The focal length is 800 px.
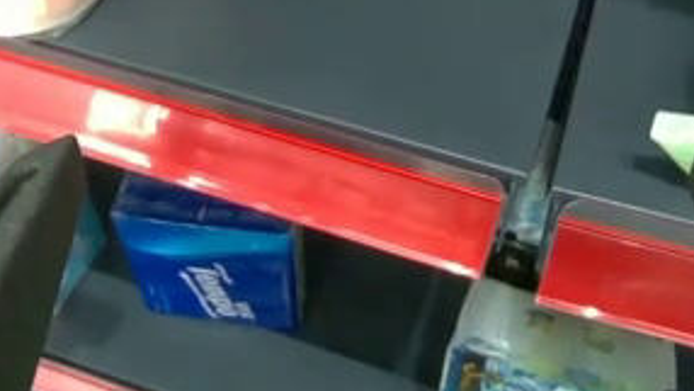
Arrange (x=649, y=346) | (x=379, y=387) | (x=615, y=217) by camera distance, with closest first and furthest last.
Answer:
(x=615, y=217) < (x=649, y=346) < (x=379, y=387)

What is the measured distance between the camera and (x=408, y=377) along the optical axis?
0.722m

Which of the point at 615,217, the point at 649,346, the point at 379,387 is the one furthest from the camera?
the point at 379,387

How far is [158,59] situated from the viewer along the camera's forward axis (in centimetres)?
36.4

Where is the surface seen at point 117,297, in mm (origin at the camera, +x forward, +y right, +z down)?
(767, -219, 98)

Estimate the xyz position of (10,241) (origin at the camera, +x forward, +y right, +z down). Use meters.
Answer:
(0.099, -0.042, 0.006)

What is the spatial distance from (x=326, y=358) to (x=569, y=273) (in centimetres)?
43.9

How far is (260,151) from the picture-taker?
346mm

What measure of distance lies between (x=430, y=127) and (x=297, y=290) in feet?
1.279

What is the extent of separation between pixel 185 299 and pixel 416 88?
0.439 m

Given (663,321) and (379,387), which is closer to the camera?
(663,321)

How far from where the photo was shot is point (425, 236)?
0.339m

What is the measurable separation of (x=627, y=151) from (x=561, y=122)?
0.032 meters

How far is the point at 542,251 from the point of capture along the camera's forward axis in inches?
12.95

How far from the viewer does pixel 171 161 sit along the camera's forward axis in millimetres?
364

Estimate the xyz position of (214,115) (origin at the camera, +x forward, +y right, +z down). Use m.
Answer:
(0.350, -0.057, -0.035)

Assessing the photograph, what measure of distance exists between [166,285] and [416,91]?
1.398 ft

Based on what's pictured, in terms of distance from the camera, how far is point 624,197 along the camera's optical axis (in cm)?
32.0

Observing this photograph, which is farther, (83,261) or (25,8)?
(83,261)

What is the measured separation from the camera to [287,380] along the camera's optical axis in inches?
28.36

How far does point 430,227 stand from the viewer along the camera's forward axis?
33.7 centimetres

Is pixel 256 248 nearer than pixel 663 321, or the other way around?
pixel 663 321

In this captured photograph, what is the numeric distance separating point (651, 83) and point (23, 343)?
1.056 feet
